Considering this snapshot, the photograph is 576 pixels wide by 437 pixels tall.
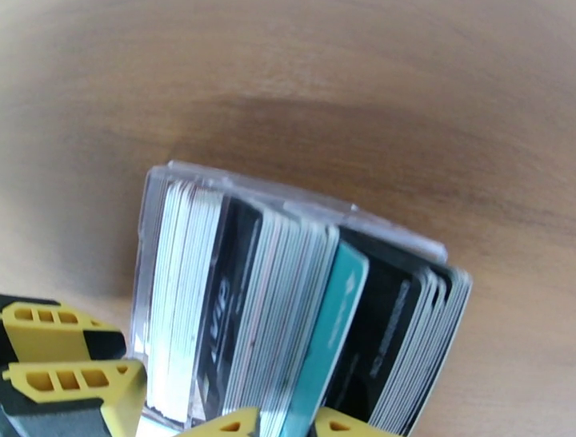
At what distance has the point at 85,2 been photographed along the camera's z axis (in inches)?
6.19

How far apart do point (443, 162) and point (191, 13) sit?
151mm

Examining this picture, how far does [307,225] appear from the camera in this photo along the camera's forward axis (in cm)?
8.5

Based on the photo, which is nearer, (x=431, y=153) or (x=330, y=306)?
(x=330, y=306)

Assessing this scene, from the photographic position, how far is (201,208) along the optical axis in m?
0.099

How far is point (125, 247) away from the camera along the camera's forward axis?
0.167 meters

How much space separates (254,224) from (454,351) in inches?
5.18

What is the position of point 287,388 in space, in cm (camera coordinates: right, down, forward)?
(0.0, 5.0, 9.0)

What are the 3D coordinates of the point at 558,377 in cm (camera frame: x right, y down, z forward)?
(17.8, 10.0, 14.2)

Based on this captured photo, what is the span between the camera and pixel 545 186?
0.136 m

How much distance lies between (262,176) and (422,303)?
10.0 cm

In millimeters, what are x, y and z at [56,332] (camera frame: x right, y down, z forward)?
(-97, 45, 108)

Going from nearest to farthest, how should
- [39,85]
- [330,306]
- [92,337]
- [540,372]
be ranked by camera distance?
1. [330,306]
2. [92,337]
3. [540,372]
4. [39,85]

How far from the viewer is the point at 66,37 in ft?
0.528

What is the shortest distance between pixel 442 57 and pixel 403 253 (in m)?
0.114

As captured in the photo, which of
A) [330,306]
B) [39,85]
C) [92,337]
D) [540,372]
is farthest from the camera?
[39,85]

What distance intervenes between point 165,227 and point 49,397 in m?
0.070

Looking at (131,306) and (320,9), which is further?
(131,306)

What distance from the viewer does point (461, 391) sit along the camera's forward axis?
0.498ft

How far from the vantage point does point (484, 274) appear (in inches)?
5.70

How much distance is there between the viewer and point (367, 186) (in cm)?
14.9

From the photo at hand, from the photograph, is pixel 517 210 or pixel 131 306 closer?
pixel 517 210

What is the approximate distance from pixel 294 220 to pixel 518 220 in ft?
0.415
